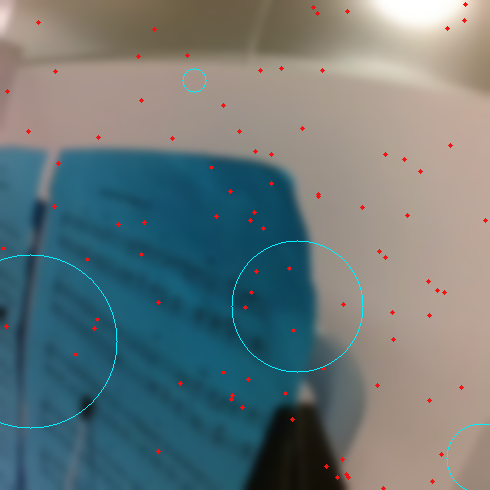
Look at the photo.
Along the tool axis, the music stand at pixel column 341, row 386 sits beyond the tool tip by 2.5 centimetres.
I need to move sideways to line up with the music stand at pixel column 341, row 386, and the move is 1.6 centimetres to the right.
